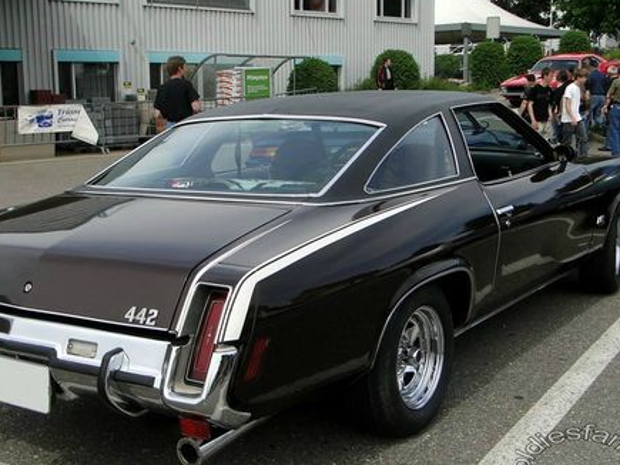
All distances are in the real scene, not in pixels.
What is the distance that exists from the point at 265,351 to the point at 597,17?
5051cm

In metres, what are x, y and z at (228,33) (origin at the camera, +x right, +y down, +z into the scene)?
(-2.44, -5.96, 24.51)

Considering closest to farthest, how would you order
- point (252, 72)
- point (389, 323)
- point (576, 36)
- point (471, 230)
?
point (389, 323), point (471, 230), point (252, 72), point (576, 36)

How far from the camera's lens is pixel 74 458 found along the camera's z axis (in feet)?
10.9

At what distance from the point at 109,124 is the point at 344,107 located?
14865 mm

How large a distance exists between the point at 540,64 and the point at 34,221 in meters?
24.0

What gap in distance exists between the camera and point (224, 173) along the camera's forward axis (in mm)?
3936

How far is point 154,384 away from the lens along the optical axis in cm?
262

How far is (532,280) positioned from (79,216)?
98.0 inches

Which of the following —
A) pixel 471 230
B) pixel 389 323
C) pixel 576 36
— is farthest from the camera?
pixel 576 36

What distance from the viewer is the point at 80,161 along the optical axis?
15.8 metres

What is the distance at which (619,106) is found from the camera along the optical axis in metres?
13.6

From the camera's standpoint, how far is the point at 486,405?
3.90 m

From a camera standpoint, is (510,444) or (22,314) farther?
(510,444)

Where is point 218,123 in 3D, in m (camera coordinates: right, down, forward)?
(-0.48, -0.58, 4.32)

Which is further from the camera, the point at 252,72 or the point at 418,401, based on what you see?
the point at 252,72

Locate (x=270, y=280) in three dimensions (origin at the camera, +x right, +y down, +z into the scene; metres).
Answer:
(-0.13, 0.16, 2.73)

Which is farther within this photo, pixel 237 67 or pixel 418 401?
pixel 237 67

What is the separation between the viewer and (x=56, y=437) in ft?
11.6

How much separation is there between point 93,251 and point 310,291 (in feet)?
2.69

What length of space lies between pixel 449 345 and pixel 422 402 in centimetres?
30

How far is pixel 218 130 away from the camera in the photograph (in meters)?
4.25

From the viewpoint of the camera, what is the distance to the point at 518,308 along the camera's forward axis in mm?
5469
